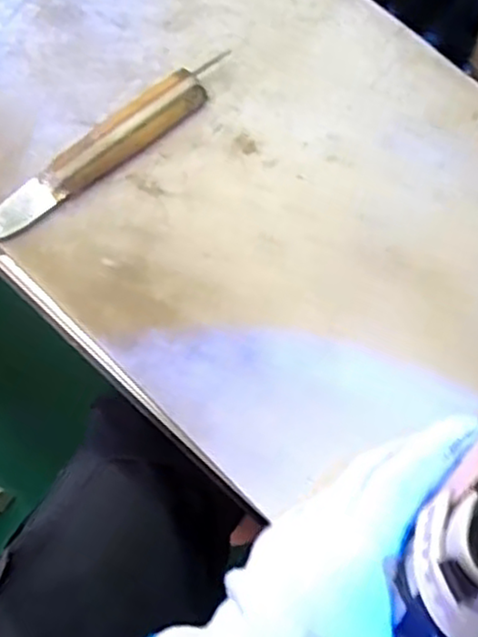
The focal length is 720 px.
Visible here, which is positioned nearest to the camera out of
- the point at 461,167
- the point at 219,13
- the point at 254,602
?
the point at 254,602

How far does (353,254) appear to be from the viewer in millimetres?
440

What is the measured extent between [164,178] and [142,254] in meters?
0.053

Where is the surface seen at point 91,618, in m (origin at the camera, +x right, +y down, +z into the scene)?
(-0.107, 0.218, 0.512)

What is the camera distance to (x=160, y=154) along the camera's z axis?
465mm

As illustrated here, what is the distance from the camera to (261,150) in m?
0.470

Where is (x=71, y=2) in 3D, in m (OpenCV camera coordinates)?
(-0.115, -0.217, 0.513)

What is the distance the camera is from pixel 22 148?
18.74 inches

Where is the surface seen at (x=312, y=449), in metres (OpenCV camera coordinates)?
(0.042, 0.075, 0.409)

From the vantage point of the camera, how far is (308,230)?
446 mm

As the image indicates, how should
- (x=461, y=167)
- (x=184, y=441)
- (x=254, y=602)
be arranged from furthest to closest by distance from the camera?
(x=461, y=167) → (x=184, y=441) → (x=254, y=602)

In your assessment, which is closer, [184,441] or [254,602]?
[254,602]

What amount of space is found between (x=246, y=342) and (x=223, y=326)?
0.017 metres

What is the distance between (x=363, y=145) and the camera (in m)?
0.469

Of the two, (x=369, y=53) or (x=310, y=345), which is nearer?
(x=310, y=345)

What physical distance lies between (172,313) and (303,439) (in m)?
0.107

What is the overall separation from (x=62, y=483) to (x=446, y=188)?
1.169ft

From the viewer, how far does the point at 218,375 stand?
0.416 metres

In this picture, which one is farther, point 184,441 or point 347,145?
point 347,145

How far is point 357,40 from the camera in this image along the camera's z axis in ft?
1.626

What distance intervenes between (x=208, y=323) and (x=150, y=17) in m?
0.227

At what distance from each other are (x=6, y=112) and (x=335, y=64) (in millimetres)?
219

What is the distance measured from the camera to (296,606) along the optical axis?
30.3 cm
